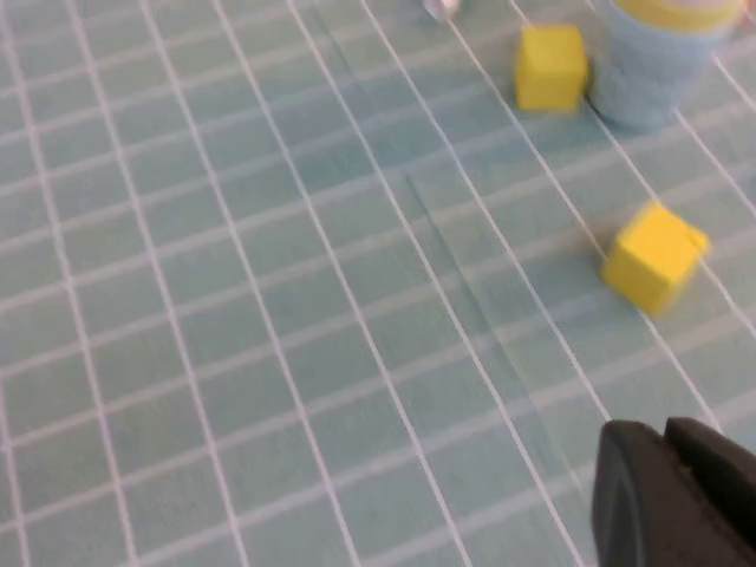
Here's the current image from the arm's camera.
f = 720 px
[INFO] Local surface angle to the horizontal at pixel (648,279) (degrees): 89
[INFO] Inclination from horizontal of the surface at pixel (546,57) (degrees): 6
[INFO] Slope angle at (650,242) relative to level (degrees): 1
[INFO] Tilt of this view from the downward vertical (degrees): 29
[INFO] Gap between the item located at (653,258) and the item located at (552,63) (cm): 10.0
